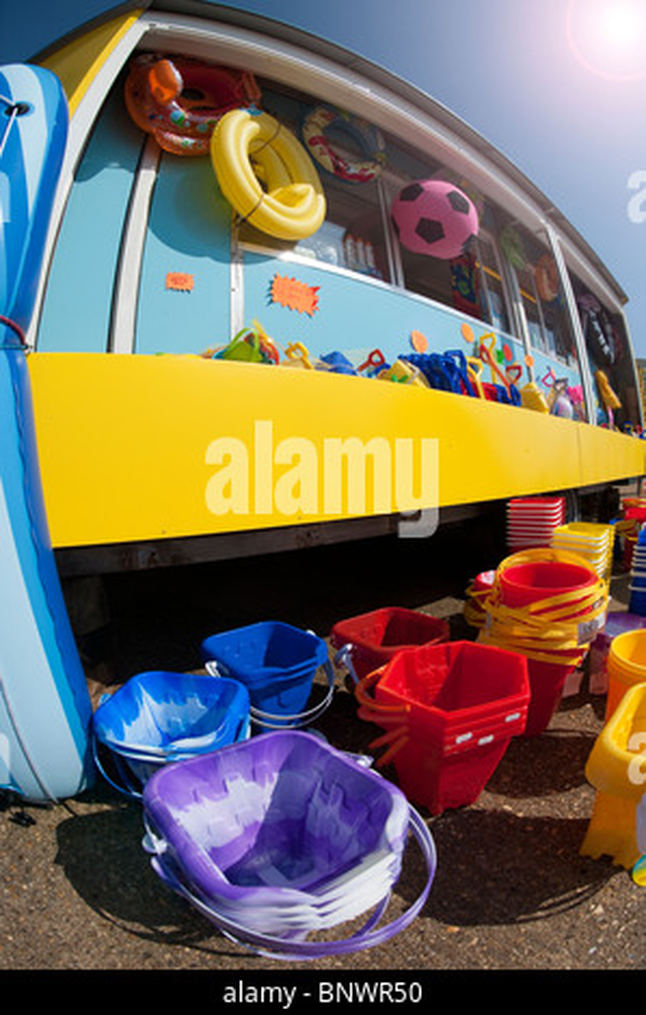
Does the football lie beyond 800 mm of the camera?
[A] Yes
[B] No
[A] Yes
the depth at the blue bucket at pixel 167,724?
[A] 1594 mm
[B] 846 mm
[B] 846 mm
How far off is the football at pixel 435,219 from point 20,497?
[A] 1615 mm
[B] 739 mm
[A] 1615 mm
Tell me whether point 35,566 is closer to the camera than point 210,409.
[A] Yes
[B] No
[A] Yes
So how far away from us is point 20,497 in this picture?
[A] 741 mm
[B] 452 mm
[A] 741 mm
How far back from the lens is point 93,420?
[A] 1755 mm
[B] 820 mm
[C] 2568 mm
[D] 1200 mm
[B] 820 mm
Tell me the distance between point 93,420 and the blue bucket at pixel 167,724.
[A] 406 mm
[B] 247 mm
[A] 406 mm
